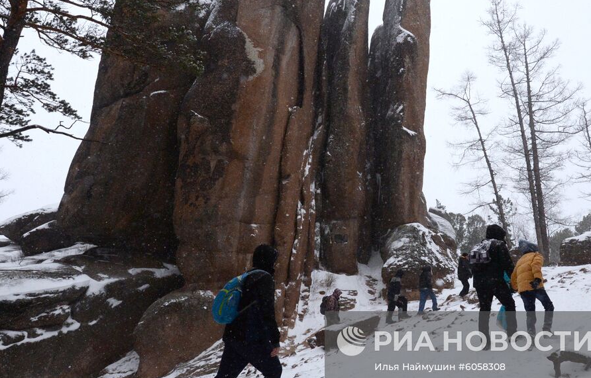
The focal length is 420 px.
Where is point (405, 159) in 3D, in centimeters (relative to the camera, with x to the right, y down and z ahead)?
(476, -132, 1789)

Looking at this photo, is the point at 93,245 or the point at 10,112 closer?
the point at 10,112

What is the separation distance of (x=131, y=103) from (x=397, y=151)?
35.8 ft

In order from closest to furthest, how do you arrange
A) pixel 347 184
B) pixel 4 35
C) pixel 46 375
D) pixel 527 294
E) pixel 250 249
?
pixel 527 294, pixel 4 35, pixel 46 375, pixel 250 249, pixel 347 184

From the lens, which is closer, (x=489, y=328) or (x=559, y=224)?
(x=489, y=328)

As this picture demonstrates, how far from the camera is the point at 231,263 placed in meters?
13.8

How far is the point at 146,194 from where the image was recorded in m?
16.2

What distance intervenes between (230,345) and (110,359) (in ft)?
34.0

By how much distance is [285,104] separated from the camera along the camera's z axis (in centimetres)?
1580

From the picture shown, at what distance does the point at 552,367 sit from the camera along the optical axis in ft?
15.5

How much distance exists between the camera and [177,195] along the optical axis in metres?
14.6

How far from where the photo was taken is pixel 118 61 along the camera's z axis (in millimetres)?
16953

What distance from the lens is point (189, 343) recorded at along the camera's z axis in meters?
12.1

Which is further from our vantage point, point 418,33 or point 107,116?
point 418,33

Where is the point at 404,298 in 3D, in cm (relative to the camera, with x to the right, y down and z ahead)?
(281, 278, 1082)

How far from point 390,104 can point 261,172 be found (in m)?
7.80

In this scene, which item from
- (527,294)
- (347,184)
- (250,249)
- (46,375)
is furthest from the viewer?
(347,184)

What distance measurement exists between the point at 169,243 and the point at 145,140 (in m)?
4.01

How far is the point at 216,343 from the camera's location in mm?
12279

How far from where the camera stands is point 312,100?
17.3m

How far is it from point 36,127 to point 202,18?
11.3 meters

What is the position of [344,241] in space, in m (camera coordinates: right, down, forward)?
(2.02, 2.11, 17.21)

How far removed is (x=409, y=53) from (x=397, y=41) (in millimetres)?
842
